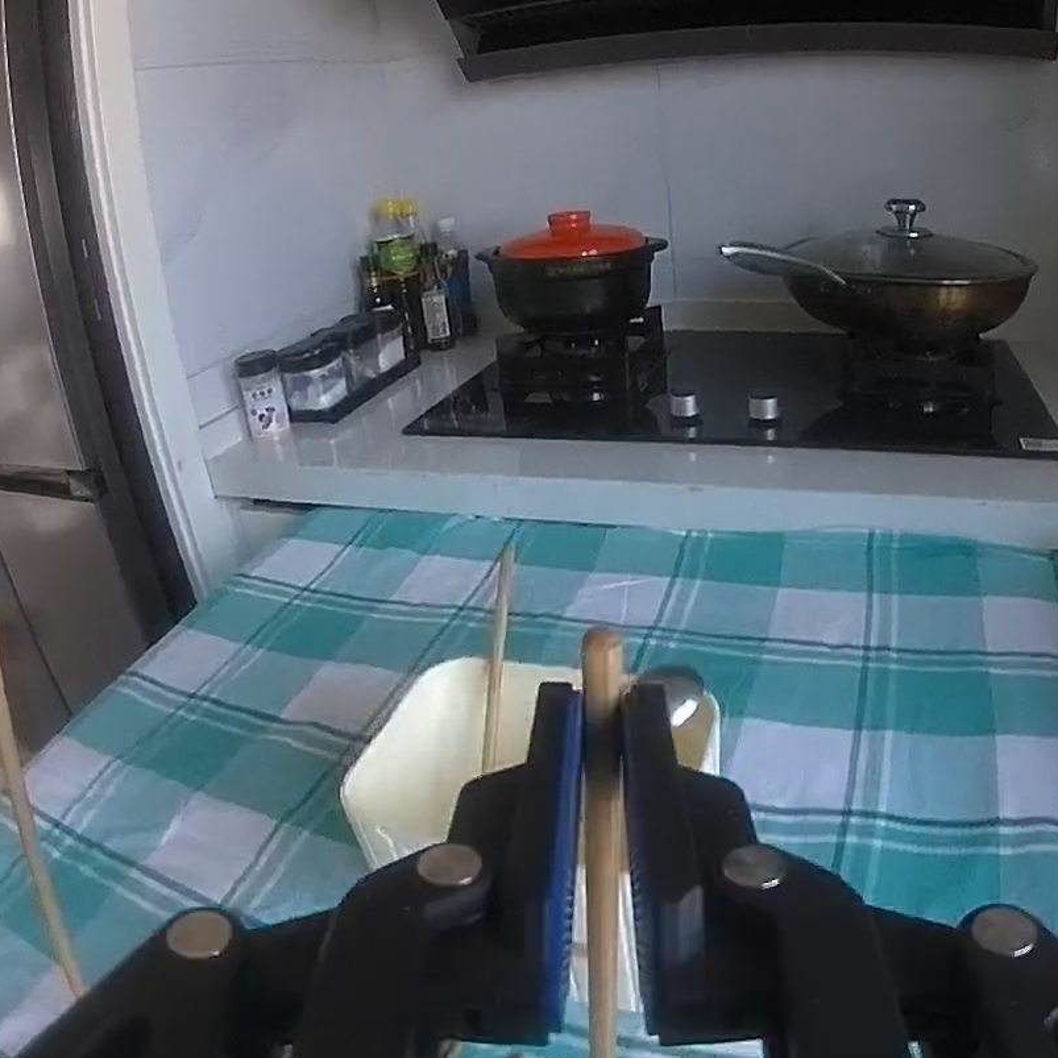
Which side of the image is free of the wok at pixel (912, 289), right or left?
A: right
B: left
B

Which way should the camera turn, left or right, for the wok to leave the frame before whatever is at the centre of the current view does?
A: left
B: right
A

